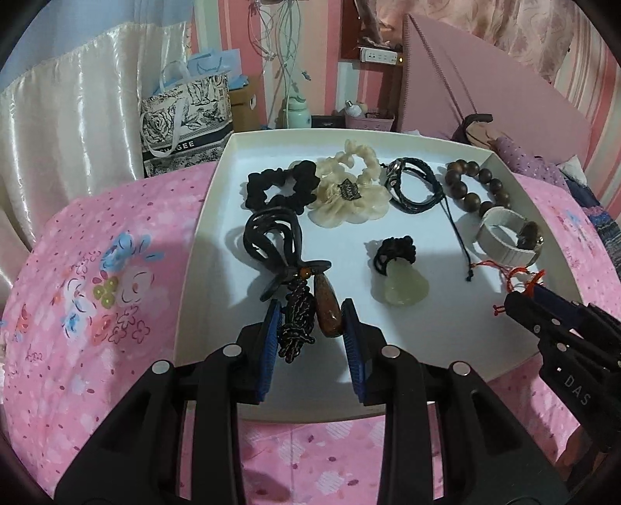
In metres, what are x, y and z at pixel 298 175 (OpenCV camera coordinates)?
(-0.009, -0.057, 0.182)

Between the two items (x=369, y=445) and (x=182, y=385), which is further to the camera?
(x=369, y=445)

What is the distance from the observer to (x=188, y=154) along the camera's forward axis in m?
0.514

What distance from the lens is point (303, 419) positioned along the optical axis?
0.349 ft

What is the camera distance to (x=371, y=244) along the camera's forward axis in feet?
0.581

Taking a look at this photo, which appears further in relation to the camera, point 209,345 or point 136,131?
point 136,131

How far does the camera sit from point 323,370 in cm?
12.5

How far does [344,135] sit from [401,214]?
0.099m

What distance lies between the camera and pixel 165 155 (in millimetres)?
454

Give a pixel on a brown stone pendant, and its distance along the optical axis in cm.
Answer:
(326, 311), 10.8 cm

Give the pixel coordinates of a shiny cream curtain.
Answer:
[70,128]

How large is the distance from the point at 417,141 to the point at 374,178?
10.2cm

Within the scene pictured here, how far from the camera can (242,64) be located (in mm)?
674

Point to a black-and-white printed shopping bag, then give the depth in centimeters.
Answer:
[186, 117], 44.7 centimeters

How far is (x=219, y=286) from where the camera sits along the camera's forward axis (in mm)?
155

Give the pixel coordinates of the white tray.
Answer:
[205, 218]

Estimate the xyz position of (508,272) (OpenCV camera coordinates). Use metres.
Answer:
(0.177, 0.022, 0.159)

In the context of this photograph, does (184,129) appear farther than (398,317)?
Yes

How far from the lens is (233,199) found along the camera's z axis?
0.202 metres

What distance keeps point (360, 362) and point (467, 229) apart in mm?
184

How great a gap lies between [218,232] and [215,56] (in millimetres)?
805
